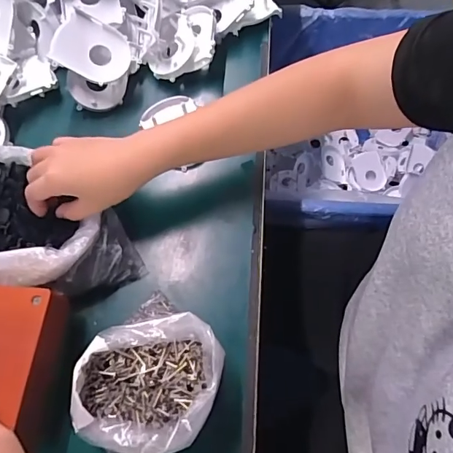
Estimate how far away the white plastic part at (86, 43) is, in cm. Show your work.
Edge pixels: (56, 29), (128, 69)
True size ≈ 9.4 cm
Size in pixels = √((128 − 56)² + (69 − 29)²) = 82 px
Focal length ≈ 430 px
Distance from the camera = focal length × true size / size in pixels = 430 × 9.4 / 82 = 49.3 cm
